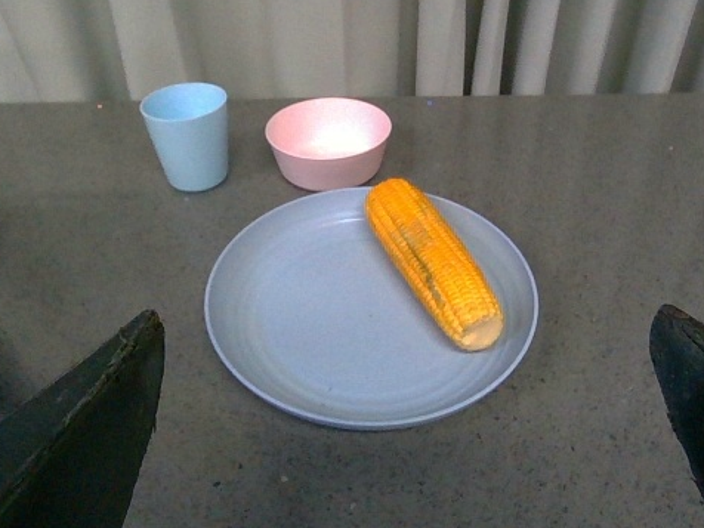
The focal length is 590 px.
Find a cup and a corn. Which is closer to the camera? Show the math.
Cup: pixel (194, 158), depth: about 52.8 cm
Corn: pixel (413, 232), depth: about 42.0 cm
Comparison: 42.0 < 52.8
Closer to the camera: corn
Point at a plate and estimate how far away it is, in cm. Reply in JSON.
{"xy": [315, 321], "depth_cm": 41.0}
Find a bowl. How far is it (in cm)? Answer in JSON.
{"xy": [329, 141], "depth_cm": 60.8}
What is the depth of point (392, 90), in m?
0.746
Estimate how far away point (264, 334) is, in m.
0.399
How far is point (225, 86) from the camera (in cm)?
74.7
